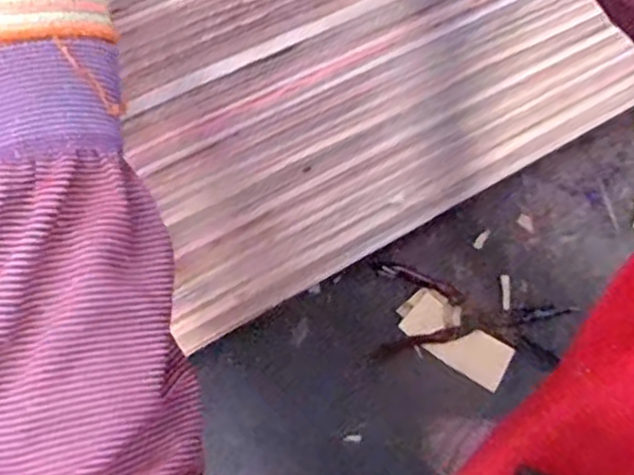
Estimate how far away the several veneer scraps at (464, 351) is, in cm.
90.8
